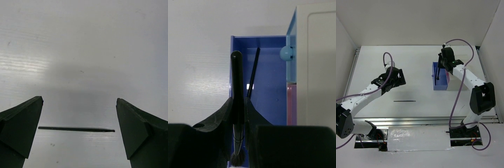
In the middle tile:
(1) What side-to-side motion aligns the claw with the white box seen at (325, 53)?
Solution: Right 8.5 centimeters
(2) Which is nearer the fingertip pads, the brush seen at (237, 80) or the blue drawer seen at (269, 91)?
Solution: The brush
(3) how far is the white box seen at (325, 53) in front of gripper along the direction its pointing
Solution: Around 2.8 centimeters
